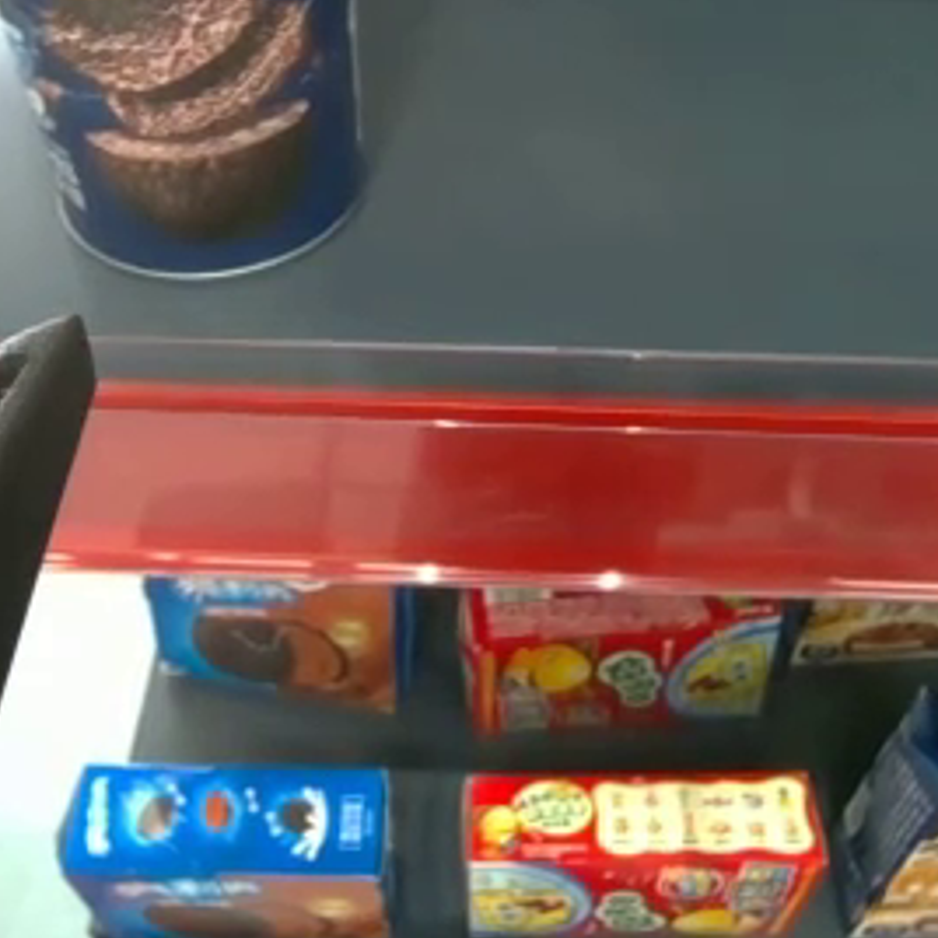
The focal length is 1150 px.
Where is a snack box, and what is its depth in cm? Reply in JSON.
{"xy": [635, 855], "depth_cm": 46.3}
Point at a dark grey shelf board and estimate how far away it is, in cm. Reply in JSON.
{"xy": [876, 75], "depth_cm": 27.4}
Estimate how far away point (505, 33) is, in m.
0.289
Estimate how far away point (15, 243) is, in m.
0.240
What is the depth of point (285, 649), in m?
0.577
